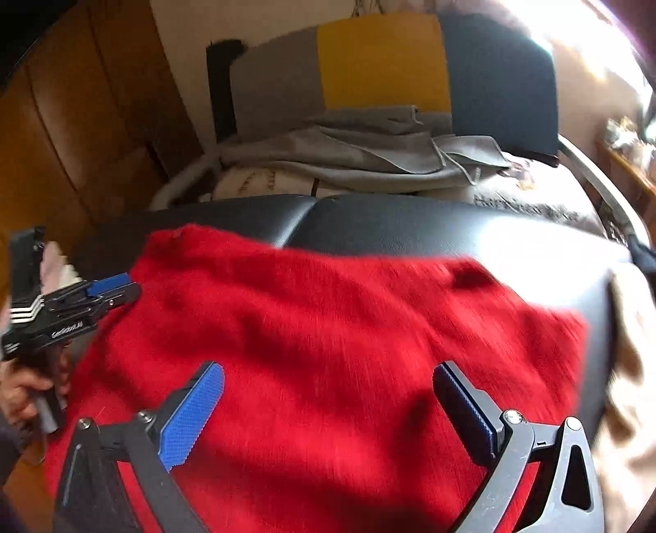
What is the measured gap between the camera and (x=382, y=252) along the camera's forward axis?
0.226 m

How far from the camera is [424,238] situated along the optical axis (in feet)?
0.744

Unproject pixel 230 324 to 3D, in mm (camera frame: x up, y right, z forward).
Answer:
(-26, -65, 162)

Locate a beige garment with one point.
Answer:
(632,369)

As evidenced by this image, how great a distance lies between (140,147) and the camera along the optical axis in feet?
2.655

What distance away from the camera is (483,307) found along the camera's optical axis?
5.72 inches

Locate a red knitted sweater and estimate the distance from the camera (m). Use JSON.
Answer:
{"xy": [328, 320], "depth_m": 0.153}

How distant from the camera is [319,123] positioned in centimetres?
63.0

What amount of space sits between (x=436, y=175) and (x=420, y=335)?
41.5 cm

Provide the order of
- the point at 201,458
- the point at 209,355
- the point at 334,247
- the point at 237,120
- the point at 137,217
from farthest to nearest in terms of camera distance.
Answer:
the point at 237,120 > the point at 137,217 > the point at 334,247 > the point at 209,355 > the point at 201,458

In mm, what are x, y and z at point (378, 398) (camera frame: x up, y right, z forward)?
(-57, 26, 119)

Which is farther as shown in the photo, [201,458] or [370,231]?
[370,231]

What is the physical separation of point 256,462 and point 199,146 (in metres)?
1.540

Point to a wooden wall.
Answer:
[62,123]

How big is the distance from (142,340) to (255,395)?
0.119 metres

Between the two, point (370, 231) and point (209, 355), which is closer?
point (209, 355)

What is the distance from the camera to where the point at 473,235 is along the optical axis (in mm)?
217

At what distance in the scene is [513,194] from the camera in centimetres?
39.3

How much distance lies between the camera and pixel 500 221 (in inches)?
8.74

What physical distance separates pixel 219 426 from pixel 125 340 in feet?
0.434
